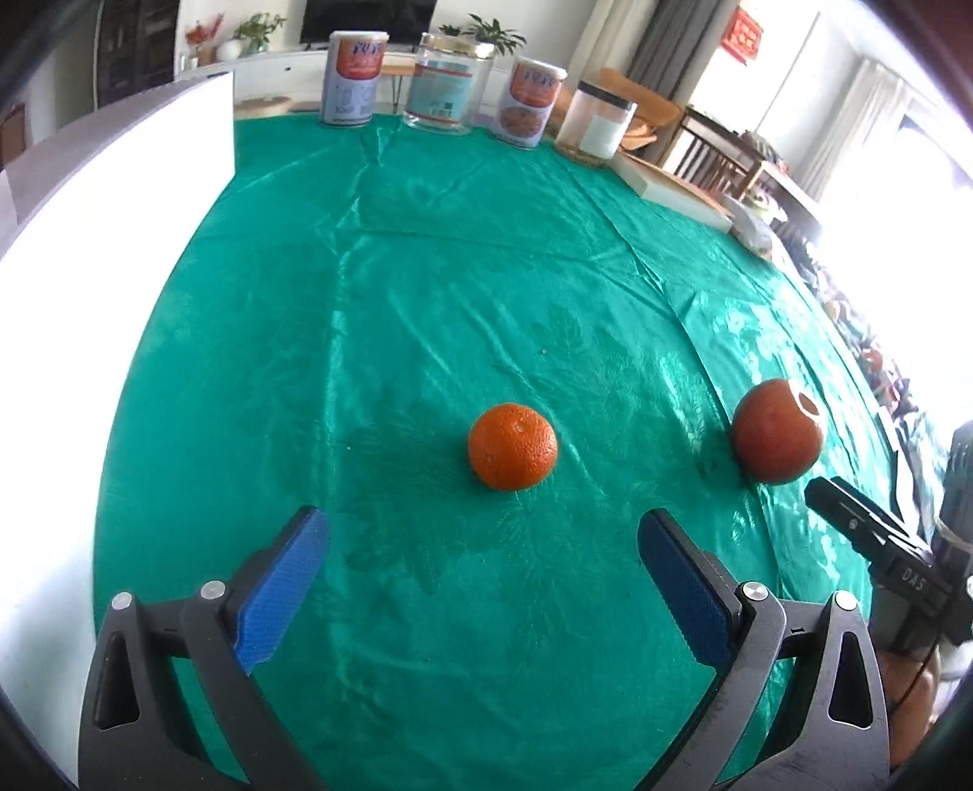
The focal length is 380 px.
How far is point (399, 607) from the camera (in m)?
0.113
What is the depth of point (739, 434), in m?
0.189
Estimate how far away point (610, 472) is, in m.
0.167
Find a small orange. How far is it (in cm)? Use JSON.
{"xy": [511, 443], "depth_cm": 13.1}
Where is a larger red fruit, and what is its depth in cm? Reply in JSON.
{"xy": [778, 429], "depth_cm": 16.2}
